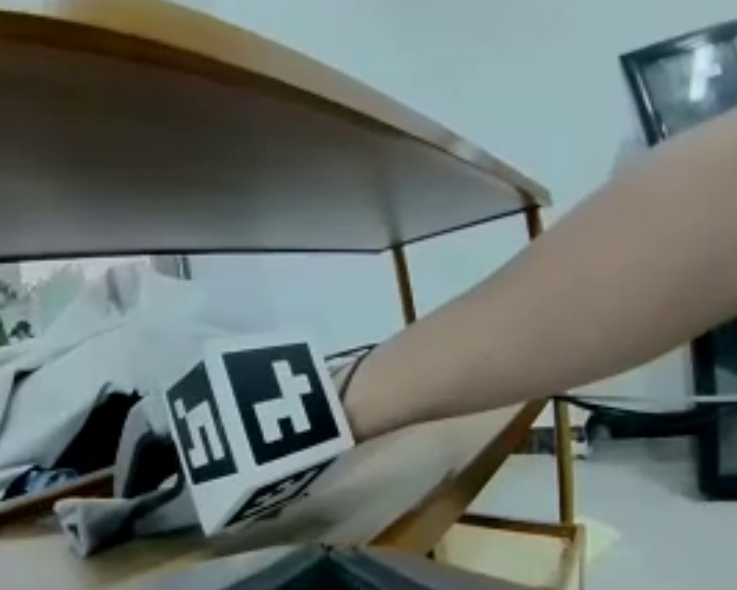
Q: How far off is the cube from whoever took this picture, in metres?
A: 0.159 metres.
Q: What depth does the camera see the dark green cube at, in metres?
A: I don't see any dark green cube in this image.
Q: What's nearer the camera in this picture, pixel (339, 295) or pixel (87, 538)?
A: Pixel (87, 538).
